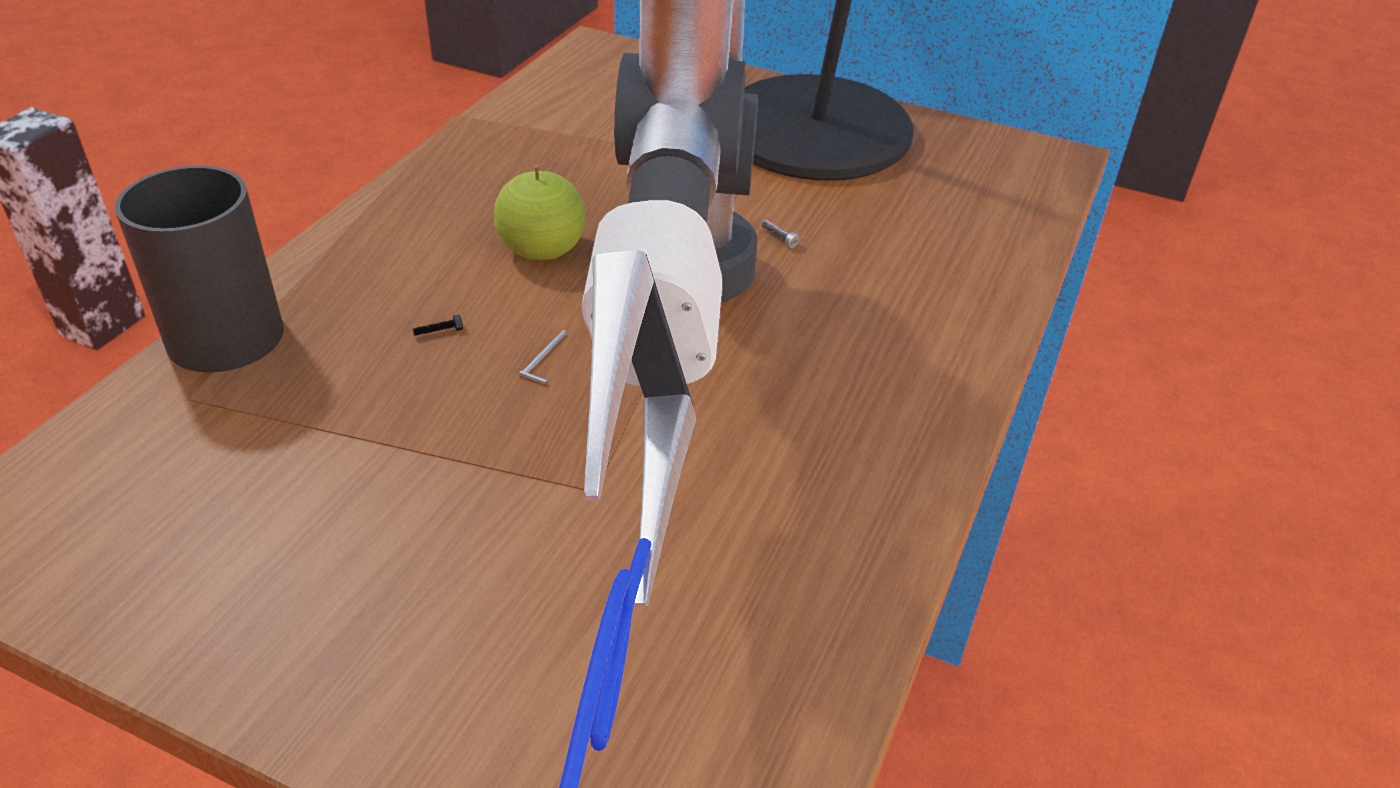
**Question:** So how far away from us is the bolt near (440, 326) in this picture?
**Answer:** 0.740 m

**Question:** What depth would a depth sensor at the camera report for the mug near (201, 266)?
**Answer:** 0.657 m

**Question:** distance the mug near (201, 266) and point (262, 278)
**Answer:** 0.046 m

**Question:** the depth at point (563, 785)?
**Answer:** 0.374 m

